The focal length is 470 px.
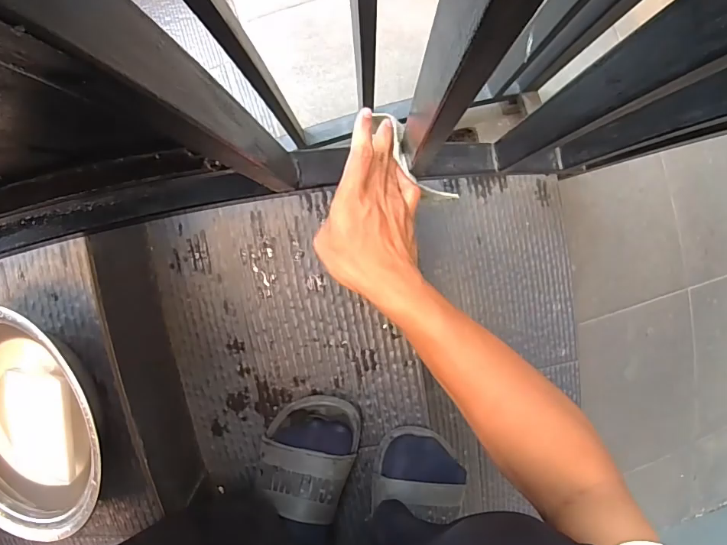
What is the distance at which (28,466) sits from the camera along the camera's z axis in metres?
0.34

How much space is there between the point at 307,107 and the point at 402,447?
0.66 meters

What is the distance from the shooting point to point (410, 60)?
0.89 meters

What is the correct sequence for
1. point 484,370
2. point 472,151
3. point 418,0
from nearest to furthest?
point 484,370 → point 472,151 → point 418,0

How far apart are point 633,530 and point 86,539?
1.768ft

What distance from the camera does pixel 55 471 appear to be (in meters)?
0.34

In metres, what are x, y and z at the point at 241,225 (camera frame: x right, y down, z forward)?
(-0.145, -0.058, 0.554)

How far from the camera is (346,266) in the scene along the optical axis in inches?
15.22

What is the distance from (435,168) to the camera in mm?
498

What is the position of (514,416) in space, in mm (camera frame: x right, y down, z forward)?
(112, 102, 322)

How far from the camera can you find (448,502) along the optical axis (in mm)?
518

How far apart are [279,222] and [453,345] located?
285 mm

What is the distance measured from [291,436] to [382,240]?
0.28m

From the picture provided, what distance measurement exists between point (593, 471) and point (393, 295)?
20.6 cm

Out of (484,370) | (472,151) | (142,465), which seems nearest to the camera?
(484,370)

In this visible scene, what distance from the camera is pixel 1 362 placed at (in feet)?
1.17

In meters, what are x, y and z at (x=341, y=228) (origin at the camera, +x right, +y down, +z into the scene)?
(-0.018, -0.036, 0.388)

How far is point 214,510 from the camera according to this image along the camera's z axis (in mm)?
436

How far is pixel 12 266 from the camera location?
0.39m

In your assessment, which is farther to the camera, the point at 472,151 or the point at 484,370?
the point at 472,151

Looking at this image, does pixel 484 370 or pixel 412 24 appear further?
pixel 412 24

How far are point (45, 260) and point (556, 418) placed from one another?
474 millimetres
